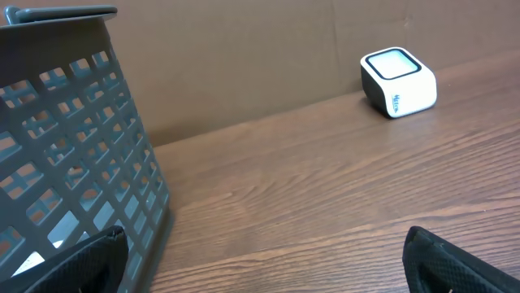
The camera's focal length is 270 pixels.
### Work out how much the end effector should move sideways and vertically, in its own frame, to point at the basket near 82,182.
Left 5.8 in, down 1.9 in

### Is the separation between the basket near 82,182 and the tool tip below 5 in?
No

